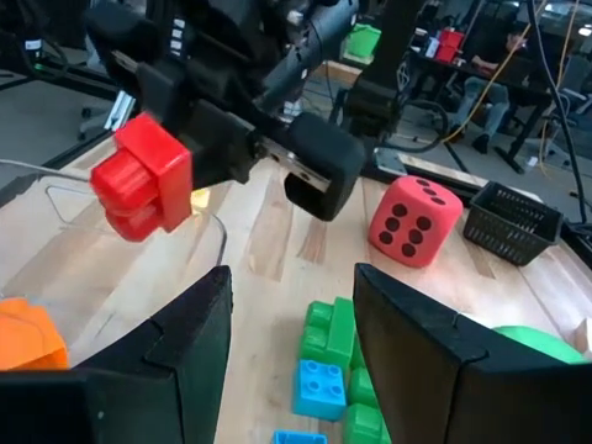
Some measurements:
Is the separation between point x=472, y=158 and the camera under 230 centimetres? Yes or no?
No.
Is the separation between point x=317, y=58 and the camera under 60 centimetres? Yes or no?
Yes.
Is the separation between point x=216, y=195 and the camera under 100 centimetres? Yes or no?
Yes.
